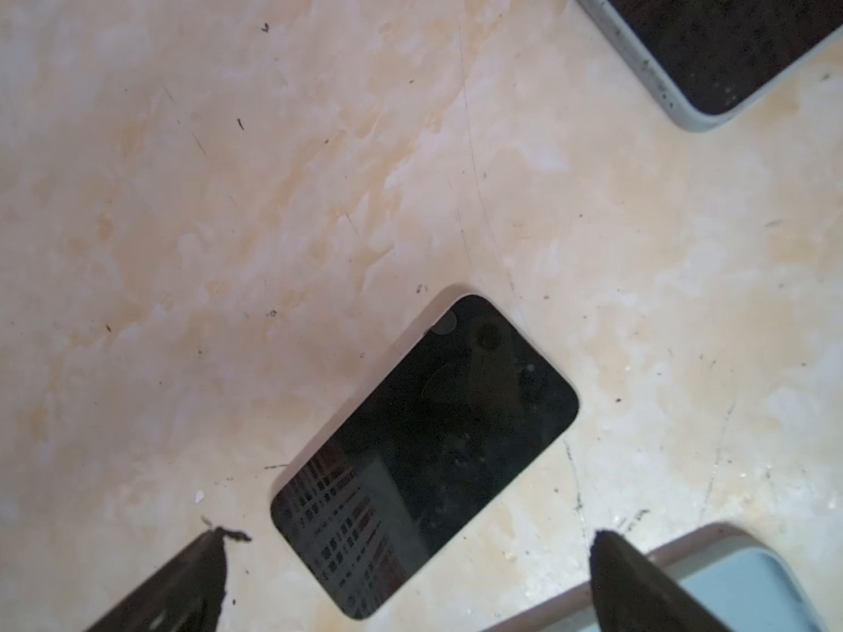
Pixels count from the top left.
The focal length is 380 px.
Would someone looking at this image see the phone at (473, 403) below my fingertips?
No.

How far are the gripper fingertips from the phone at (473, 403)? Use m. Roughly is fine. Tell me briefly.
Distance from the fingertips to the phone at (473, 403): 0.08 meters.

